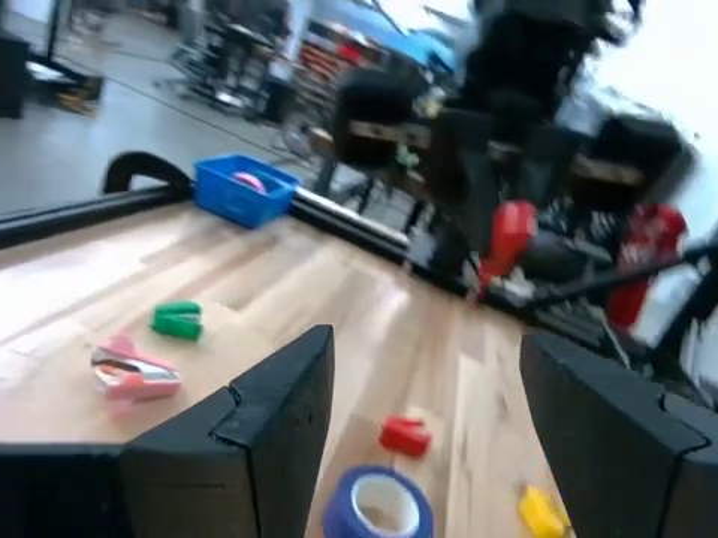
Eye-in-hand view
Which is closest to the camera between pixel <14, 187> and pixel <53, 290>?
pixel <53, 290>
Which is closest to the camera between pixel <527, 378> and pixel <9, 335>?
pixel <527, 378>
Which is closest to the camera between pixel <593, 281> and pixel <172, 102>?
pixel <593, 281>
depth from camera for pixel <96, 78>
3.822 m
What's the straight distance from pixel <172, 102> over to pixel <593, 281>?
4.633 m
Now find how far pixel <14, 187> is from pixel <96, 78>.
1.836 m
